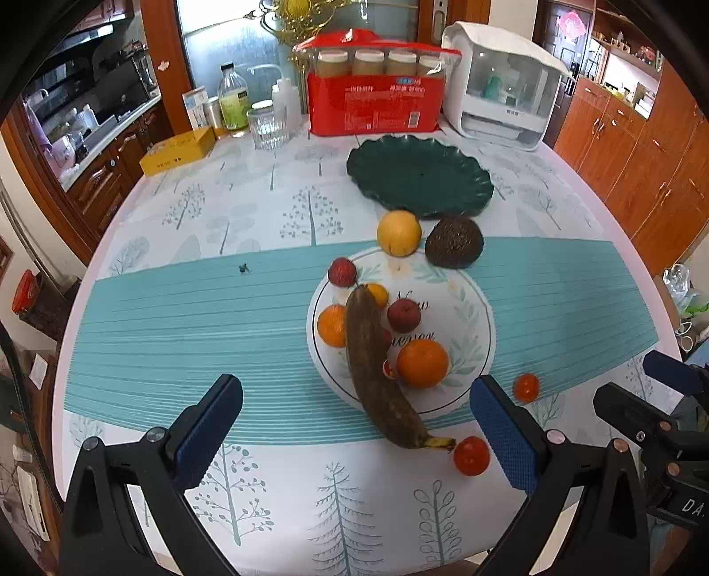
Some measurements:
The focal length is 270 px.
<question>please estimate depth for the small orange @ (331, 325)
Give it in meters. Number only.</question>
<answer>0.247</answer>
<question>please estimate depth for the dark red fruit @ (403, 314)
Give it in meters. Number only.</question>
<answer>0.255</answer>
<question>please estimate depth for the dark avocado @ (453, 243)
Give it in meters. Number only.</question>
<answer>0.278</answer>
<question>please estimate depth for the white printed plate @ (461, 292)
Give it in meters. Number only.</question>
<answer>0.300</answer>
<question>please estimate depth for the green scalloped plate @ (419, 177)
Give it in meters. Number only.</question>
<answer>0.406</answer>
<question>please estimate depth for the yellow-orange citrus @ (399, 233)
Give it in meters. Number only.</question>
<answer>0.293</answer>
